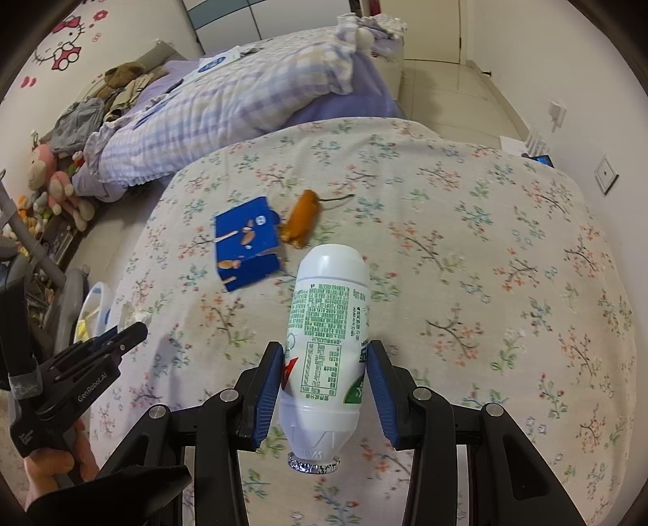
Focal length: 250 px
The additional distance from the camera to point (x=410, y=206), beyond point (x=440, y=346), is 6.6 cm.
The additional distance from the camera to point (x=451, y=335), beyond the white plastic bottle at pixel (x=328, y=324), is 8.0 cm.
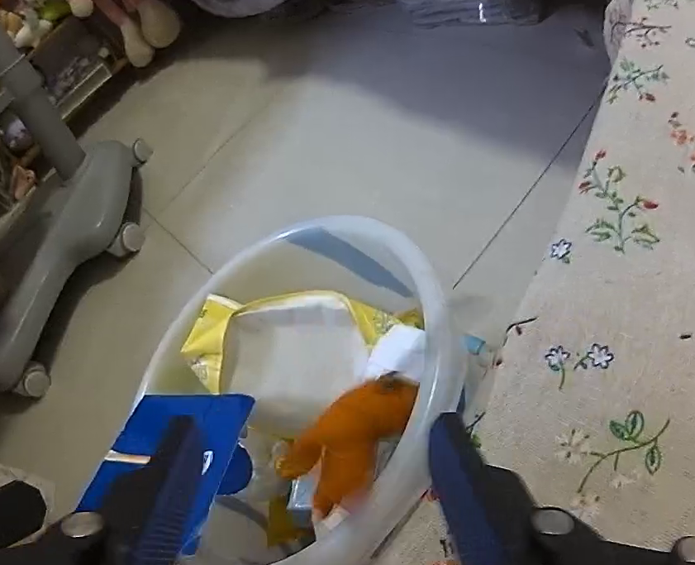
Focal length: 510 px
The additional distance from the camera to the orange peel at pixel (x=356, y=434), beyond point (x=317, y=558), is 3.8 cm.
The additional distance from the camera to point (x=605, y=3), beyond the bin at pixel (x=307, y=232), is 46.5 cm.
